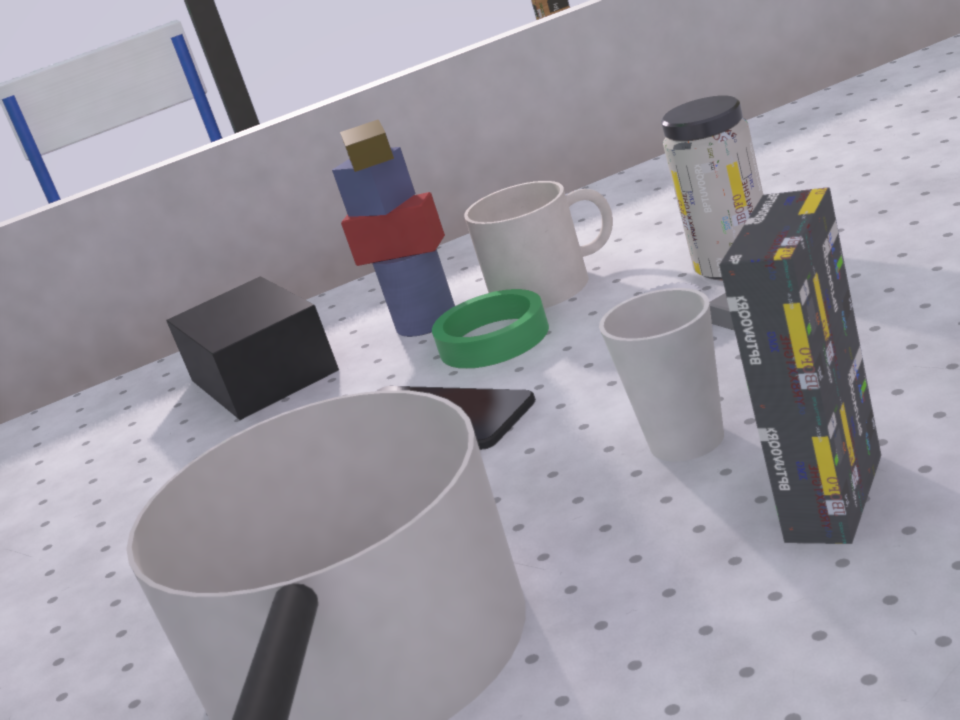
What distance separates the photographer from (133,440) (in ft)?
3.799

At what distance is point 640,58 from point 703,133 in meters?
0.467

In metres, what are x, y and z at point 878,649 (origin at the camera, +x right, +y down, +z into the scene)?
(0.195, 0.142, 0.658)

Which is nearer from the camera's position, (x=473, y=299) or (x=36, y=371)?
(x=473, y=299)

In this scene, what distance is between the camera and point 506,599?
0.736 meters

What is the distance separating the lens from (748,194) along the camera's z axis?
1.064 m

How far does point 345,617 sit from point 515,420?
1.116 ft

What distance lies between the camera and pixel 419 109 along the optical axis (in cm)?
141.5

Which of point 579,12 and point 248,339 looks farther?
point 579,12

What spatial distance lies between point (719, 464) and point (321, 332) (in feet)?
1.384

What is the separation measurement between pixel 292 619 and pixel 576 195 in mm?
637

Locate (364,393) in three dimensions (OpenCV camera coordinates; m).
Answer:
(-0.071, 0.020, 0.820)

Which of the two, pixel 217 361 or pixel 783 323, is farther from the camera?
pixel 217 361

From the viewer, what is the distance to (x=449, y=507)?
685 mm

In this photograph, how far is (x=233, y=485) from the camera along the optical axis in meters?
0.823

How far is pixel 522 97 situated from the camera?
144.8 centimetres

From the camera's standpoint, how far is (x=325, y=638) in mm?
664
